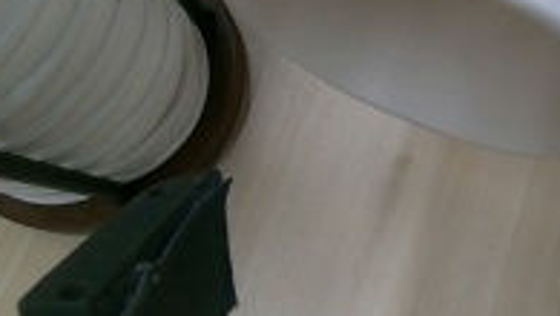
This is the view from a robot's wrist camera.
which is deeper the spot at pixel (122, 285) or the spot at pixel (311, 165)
the spot at pixel (311, 165)

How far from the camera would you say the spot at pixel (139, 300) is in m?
about 0.074 m

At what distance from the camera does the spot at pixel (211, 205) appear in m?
about 0.093 m

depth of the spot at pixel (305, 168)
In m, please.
about 0.219 m

